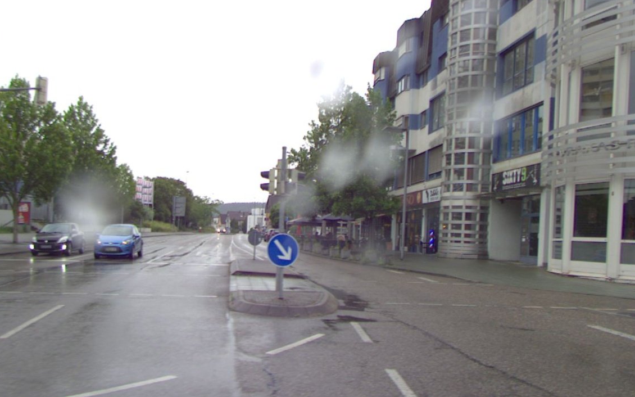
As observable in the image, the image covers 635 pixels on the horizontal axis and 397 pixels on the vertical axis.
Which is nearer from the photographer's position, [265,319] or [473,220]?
[265,319]

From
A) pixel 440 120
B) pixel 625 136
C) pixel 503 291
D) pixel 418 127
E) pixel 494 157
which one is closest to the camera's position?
pixel 503 291

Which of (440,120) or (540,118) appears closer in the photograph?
(540,118)

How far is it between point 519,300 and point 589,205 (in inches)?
490

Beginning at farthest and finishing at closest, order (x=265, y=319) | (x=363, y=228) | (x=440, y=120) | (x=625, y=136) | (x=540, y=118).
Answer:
(x=363, y=228) > (x=440, y=120) > (x=540, y=118) > (x=625, y=136) > (x=265, y=319)

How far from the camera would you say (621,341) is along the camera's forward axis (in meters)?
8.49

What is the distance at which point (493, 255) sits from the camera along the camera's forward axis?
3052 centimetres

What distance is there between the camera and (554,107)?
25.7 metres

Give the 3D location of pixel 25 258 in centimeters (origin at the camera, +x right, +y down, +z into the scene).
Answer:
(-1184, 232, 2118)

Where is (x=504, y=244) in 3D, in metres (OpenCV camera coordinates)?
(9.50, 2.32, 30.35)

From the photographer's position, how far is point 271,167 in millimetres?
12577

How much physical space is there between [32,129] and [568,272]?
2927cm

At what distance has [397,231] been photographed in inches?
1872

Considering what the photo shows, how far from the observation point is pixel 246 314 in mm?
9292

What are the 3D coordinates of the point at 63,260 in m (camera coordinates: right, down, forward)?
(-10.01, 2.31, 20.83)

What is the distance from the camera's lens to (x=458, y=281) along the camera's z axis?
1801 centimetres

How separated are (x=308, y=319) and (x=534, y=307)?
204 inches

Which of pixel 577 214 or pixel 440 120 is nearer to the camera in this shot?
pixel 577 214

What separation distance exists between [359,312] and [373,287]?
5.01 meters

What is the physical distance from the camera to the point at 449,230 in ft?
101

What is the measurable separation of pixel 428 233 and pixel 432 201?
7.50ft

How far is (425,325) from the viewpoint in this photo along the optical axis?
30.0ft

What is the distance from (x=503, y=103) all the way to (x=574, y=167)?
31.4 ft
